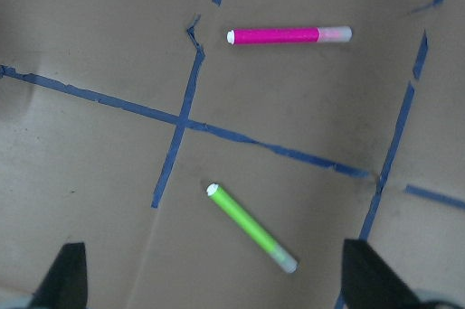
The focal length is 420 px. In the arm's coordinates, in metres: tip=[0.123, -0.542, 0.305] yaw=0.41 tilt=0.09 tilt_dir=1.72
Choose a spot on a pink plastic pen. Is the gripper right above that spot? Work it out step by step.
Pink plastic pen: at (340, 33)
Going straight down, the gripper lands at: (186, 150)
Offset right in the image ≈ 0.169 m
Offset up in the image ≈ 0.126 m
Image right, in the arm's axes = (cos(yaw), sin(yaw)) = (cos(0.41), sin(0.41)) = (0.917, 0.399)
Image up, in the arm's axes = (-sin(yaw), cos(yaw)) = (-0.399, 0.917)
Move = offset right × image right + offset up × image up = 0.169 × (0.917, 0.399) + 0.126 × (-0.399, 0.917) = (0.105, 0.183) m
New position = tip + move = (0.123, -0.542) + (0.105, 0.183) = (0.228, -0.359) m
Distance to move = √(0.105² + 0.183²) = 0.211 m
Lined up (within 0.02 m)? 0.211 ≥ 0.02, so no
